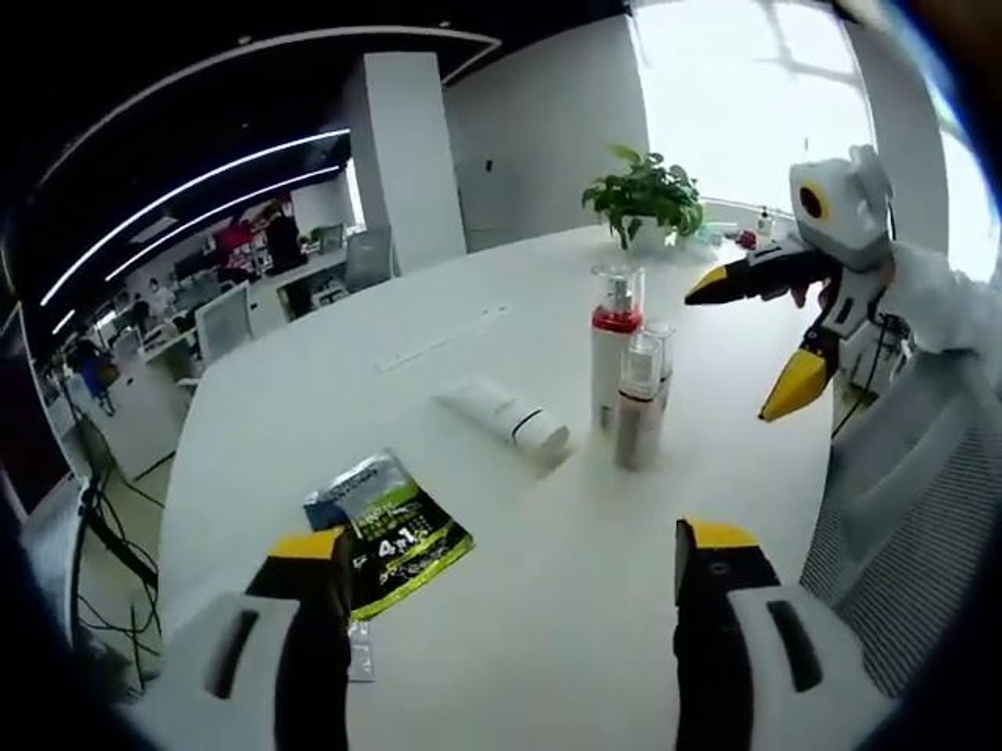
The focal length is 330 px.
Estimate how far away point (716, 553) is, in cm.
7.3
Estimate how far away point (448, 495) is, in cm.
28.1
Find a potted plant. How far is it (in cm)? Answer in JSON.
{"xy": [645, 202], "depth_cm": 80.2}
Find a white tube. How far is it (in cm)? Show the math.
Location: (486, 402)
Endpoints: (493, 434), (516, 397)
Size in pixels = sqrt((516 - 493)^2 + (434 - 397)^2) = 44 px
True size ≈ 4.5 cm
Depth = focal length * true size / size in pixels = 330 * 4.5 / 44 = 33.8 cm
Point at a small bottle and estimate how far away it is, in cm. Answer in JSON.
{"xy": [637, 415], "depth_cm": 24.0}
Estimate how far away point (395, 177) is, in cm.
230.8
